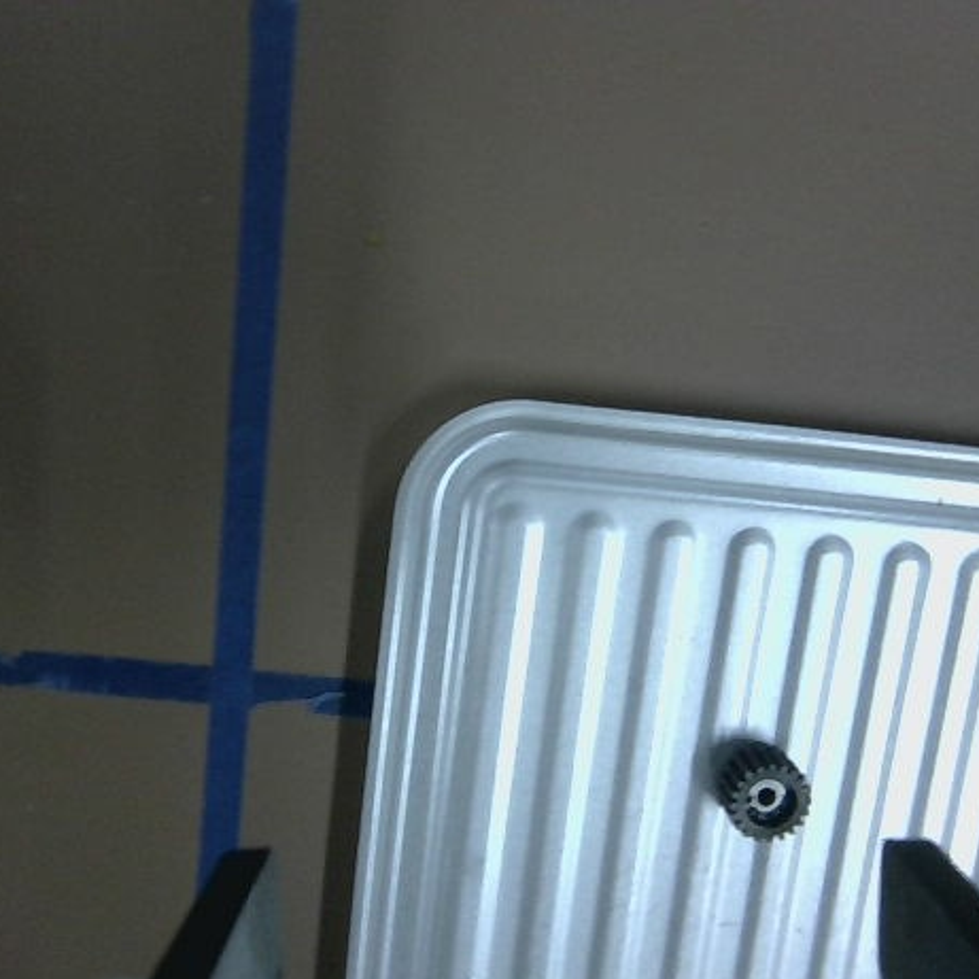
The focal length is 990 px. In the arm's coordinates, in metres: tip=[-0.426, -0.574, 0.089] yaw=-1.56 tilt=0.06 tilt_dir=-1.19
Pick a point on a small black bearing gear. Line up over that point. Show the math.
Small black bearing gear: pixel (761, 786)
Where the gripper would land: (525, 703)
Gap right in the picture ≈ 0.059 m
Gap up in the picture ≈ -0.022 m
Picture right, in the arm's axes = (cos(yaw), sin(yaw)) = (cos(-1.56), sin(-1.56)) = (0.011, -1.000)
Picture up, in the arm's axes = (-sin(yaw), cos(yaw)) = (1.000, 0.011)
Move = gap right · picture right + gap up · picture up = 0.059 · (0.011, -1.000) + (-0.022) · (1.000, 0.011) = (-0.021, -0.059) m
Target = tip + move = (-0.426, -0.574) + (-0.021, -0.059) = (-0.447, -0.633) m
Length of the move = √((-0.021)² + (-0.059)²) = 0.063 m
Lined up before moving (within 0.02 m)? 0.063 ≥ 0.02, so no
